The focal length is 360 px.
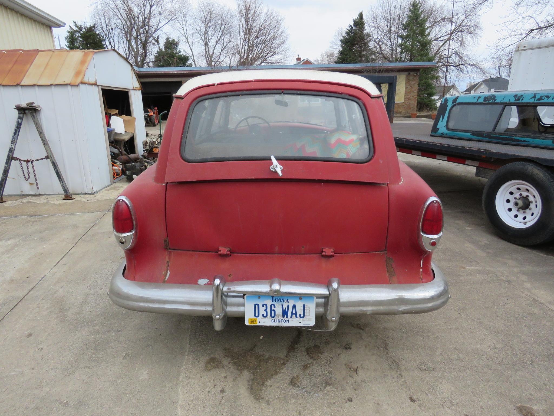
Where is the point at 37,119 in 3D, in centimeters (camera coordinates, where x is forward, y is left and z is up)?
(594, 399, 147)

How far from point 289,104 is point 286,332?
5.54 feet

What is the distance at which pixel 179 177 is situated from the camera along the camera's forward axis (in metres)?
2.20

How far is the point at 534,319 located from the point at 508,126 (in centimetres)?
346

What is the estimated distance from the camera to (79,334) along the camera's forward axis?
106 inches

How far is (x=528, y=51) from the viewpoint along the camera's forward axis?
6328mm

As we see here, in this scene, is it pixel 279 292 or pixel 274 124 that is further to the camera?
pixel 274 124

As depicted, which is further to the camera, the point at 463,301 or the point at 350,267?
the point at 463,301

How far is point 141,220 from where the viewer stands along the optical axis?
2262mm

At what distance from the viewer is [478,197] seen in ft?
21.2

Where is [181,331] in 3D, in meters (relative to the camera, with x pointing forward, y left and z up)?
(2.76, 0.74, -0.96)

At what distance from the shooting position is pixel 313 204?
2172mm

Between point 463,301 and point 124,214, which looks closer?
point 124,214

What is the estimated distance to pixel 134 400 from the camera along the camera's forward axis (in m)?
2.10

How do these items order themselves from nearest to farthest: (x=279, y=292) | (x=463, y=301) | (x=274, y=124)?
1. (x=279, y=292)
2. (x=274, y=124)
3. (x=463, y=301)

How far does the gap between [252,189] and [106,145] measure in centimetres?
589

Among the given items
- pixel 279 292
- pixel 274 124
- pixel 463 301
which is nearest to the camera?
pixel 279 292

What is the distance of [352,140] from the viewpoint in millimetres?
2336

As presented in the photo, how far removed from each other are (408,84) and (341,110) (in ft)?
78.5

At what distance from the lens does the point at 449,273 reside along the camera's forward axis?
3.64 metres

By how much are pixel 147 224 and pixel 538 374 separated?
8.73 ft

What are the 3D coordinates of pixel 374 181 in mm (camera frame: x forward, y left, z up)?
(2168, -592, 161)

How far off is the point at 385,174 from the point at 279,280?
36.3 inches
